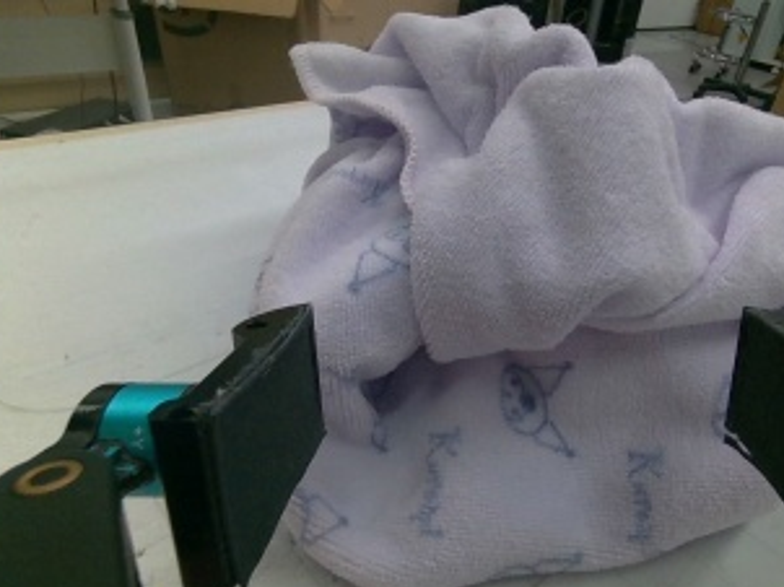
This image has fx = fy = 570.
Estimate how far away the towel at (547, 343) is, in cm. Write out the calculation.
Actual size: about 13.2 cm
Edge pixels: (481, 580), (628, 61)
Size in pixels = sqrt((628 - 481)^2 + (580 - 61)^2) = 539 px
Depth = focal length * actual size / size in pixels = 570 * 13.2 / 539 = 14.0 cm
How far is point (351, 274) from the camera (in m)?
0.123
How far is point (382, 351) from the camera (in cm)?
12.7
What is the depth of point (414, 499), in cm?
14.0
